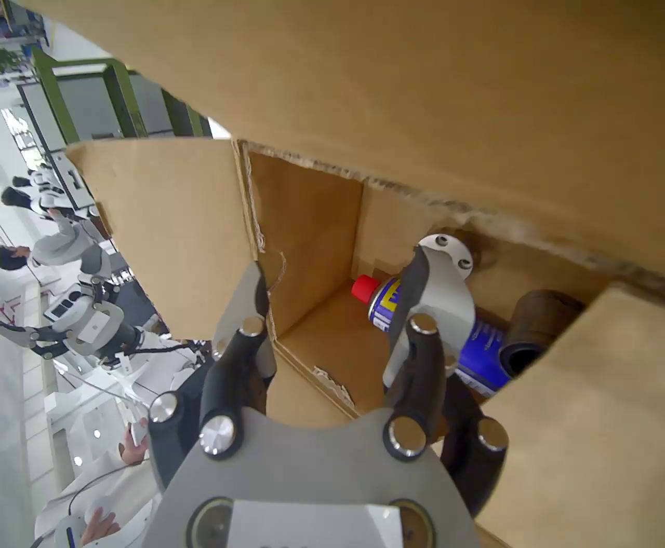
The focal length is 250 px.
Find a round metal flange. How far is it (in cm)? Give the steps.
Position in the image: (449, 244)
Edge pixels: (430, 235), (473, 268)
Span in the image = sqrt((473 - 430)**2 + (268 - 235)**2) = 54 px
True span ~ 4.9 cm
Depth = focal length * true span / span in the image = 250 * 4.9 / 54 = 22.7 cm
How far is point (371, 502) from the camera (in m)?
0.05
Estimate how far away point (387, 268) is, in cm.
32.1
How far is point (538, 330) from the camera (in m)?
0.18
